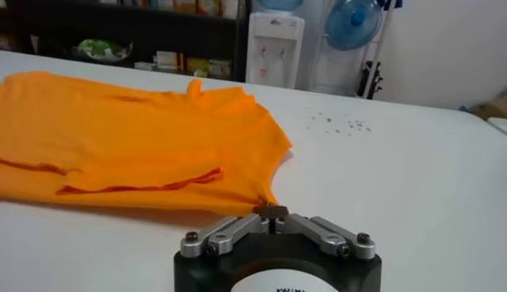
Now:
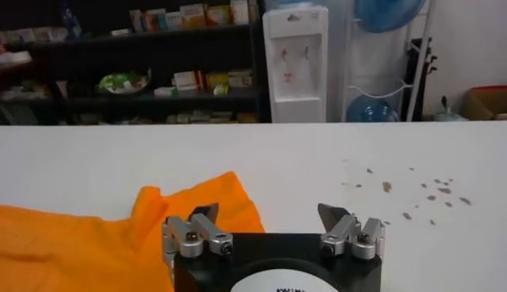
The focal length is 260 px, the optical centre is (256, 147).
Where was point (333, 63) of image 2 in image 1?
[301, 69]
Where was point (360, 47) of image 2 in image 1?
[326, 60]
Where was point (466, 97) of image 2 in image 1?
hidden
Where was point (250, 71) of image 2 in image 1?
[230, 62]
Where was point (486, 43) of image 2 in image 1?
[419, 76]
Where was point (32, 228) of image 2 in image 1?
[97, 111]
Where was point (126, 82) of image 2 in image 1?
[107, 50]
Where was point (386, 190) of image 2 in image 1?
[328, 121]
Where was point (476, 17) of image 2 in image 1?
[414, 54]
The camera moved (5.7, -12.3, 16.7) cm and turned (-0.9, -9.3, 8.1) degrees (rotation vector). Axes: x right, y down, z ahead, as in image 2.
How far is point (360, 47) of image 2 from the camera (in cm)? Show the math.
In image 1: (326, 60)
Lens distortion: small
With the camera's turn undone = (326, 60) rotated by (0.9, 9.3, -8.1) degrees = (360, 38)
Parallax in y = 38 − 47 = -9 px, too small to triangulate
Depth ≈ 153.4 cm
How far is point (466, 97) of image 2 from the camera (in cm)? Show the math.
In image 1: hidden, so can't triangulate
Depth ≈ 153.7 cm
